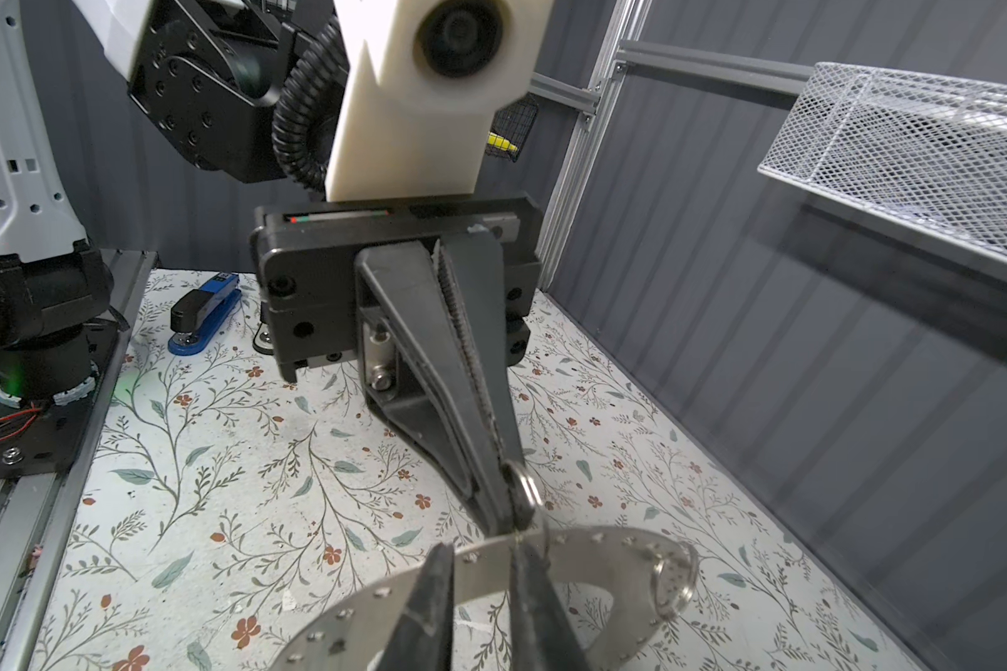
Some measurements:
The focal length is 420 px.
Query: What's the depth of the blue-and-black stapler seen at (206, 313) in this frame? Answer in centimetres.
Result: Depth: 52.6 cm.
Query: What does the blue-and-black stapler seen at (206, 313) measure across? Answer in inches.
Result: Somewhere near 2.2 in.
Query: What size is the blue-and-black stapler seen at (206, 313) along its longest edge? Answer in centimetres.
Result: Probably 13.1 cm.
